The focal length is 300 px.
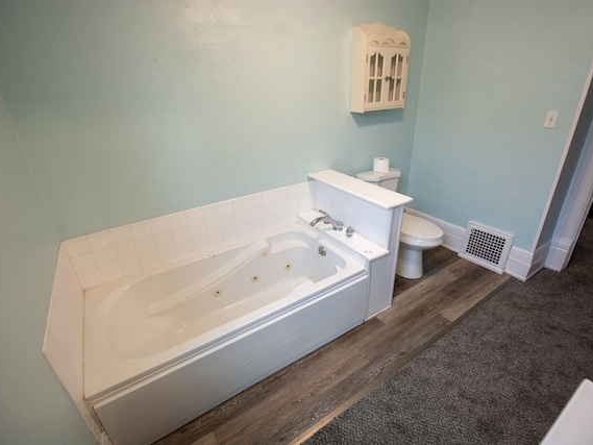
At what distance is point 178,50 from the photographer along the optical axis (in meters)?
1.51

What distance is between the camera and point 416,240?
6.94 ft

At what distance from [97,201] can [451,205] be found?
2.61 meters

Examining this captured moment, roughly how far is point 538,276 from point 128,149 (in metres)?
2.94

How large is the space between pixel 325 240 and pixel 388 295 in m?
0.56

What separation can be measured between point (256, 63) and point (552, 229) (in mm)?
2469

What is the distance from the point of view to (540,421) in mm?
1339

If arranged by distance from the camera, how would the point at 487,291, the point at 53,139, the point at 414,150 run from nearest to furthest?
the point at 53,139 → the point at 487,291 → the point at 414,150

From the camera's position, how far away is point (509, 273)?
2314 mm

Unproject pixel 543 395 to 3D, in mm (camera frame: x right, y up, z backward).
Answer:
(1220, -853, -1444)

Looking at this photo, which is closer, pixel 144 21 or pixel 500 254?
pixel 144 21

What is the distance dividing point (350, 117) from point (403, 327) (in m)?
1.53

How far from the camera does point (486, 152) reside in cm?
224

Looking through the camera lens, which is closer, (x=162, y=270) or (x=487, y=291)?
(x=162, y=270)

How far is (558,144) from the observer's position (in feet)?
6.16

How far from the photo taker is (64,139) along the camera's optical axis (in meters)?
1.40

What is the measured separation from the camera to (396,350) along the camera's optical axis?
1.73 m

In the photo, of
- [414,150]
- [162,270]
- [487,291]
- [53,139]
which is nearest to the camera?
[53,139]

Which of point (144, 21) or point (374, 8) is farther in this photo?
point (374, 8)

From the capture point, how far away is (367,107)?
2.11m

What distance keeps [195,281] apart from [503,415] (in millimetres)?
1776

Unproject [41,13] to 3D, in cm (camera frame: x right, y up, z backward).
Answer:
(-104, 85, -123)

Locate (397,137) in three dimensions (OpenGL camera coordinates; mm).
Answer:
(885, 746, -2580)
